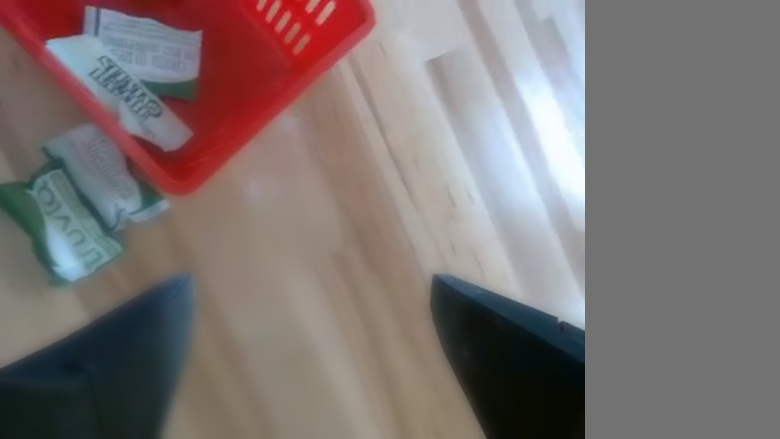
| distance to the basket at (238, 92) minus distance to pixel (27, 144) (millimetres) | 29 |
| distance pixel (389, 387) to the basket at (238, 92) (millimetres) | 176 |
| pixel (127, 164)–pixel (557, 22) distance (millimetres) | 294 |
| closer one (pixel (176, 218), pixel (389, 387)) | pixel (176, 218) |
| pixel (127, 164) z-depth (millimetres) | 180 |
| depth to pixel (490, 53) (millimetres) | 254 |
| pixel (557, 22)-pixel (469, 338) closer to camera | pixel (469, 338) |
